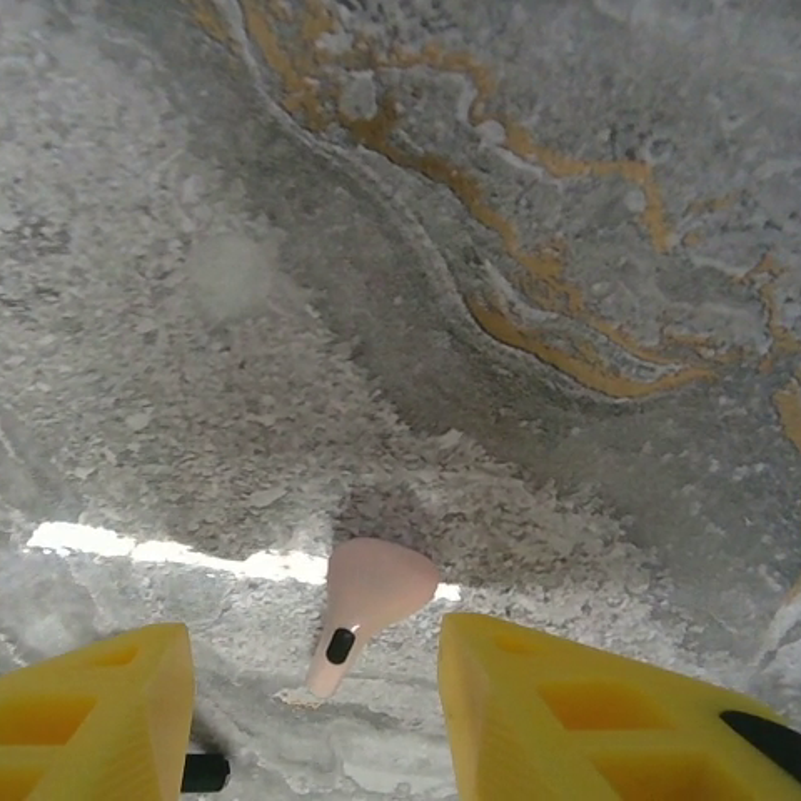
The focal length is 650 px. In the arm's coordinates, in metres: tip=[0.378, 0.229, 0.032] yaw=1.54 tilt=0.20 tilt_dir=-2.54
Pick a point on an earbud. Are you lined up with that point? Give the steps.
Earbud: at (381, 583)
Where the gripper would land: (323, 601)
Offset right in the image ≈ 0.009 m
Offset up in the image ≈ 0.003 m
Image right, in the arm's axes = (cos(yaw), sin(yaw)) = (cos(1.54), sin(1.54)) = (0.031, 1.000)
Image up, in the arm's axes = (-sin(yaw), cos(yaw)) = (-1.000, 0.031)
Move = offset right × image right + offset up × image up = 0.009 × (0.031, 1.000) + 0.003 × (-1.000, 0.031) = (-0.003, 0.009) m
New position = tip + move = (0.378, 0.229) + (-0.003, 0.009) = (0.375, 0.238) m
Length of the move = √((-0.003)² + 0.009²) = 0.009 m
Lined up (within 0.02 m)? 0.009 < 0.02, so yes
